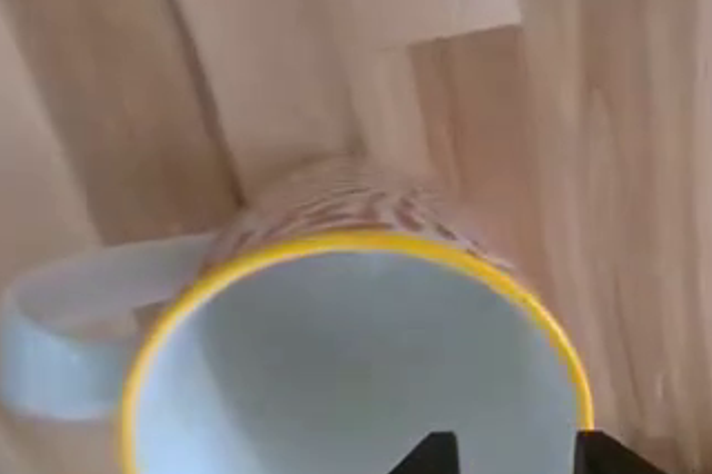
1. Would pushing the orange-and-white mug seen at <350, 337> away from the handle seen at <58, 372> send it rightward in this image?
Yes
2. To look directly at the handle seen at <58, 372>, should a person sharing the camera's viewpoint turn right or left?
Left
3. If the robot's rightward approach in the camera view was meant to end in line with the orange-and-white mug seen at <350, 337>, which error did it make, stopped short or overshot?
Overshot
